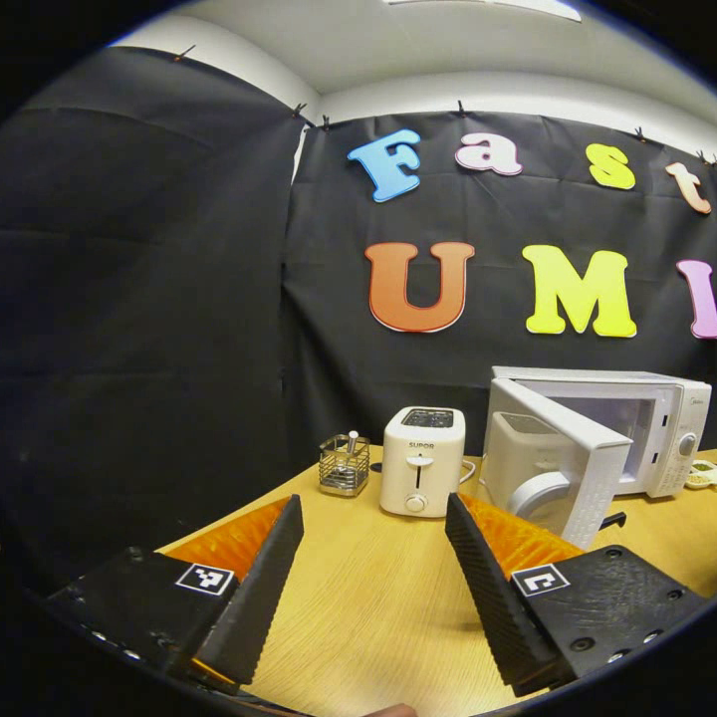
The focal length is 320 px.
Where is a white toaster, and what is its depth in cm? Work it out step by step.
Position in the image: (421, 469)
Endpoints: (382, 458), (462, 464)
Size in the image = sqrt((462 - 382)^2 + (464 - 458)^2) = 80 px
Real size: about 11.3 cm
Distance from the camera = focal length * real size / size in the image = 320 * 11.3 / 80 = 45.2 cm
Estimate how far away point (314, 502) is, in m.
0.464
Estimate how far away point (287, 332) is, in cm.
89.6
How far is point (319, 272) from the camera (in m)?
0.894
